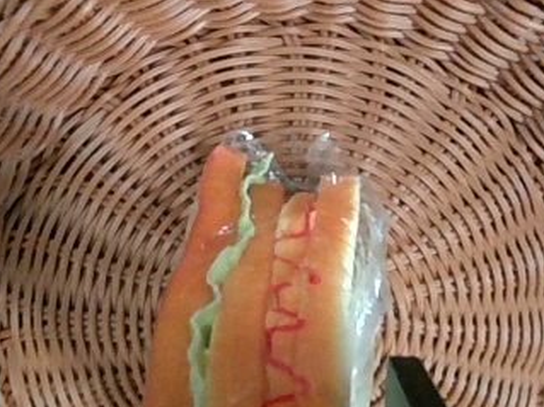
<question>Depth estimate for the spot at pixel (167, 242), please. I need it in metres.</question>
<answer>0.237</answer>
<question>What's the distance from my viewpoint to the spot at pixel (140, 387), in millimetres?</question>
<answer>244</answer>
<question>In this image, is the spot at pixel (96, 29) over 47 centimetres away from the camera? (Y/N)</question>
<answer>N.</answer>
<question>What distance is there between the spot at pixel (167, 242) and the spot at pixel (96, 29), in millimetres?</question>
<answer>78</answer>
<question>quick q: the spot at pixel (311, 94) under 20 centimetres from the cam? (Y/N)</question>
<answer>N.</answer>
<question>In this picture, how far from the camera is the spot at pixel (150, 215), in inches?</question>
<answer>9.3</answer>
